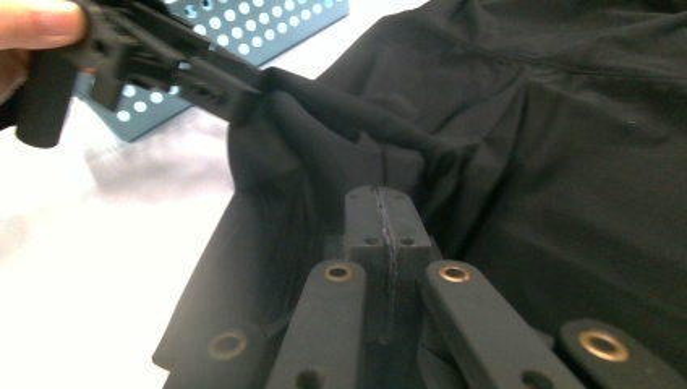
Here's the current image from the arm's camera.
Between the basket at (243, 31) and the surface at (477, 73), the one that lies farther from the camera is the basket at (243, 31).
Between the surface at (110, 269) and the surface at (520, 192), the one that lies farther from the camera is the surface at (110, 269).
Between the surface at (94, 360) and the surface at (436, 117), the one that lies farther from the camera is the surface at (436, 117).
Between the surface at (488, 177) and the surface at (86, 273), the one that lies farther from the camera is the surface at (86, 273).
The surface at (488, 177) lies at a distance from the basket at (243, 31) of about 0.256 m.
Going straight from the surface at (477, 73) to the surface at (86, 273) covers 0.293 m.
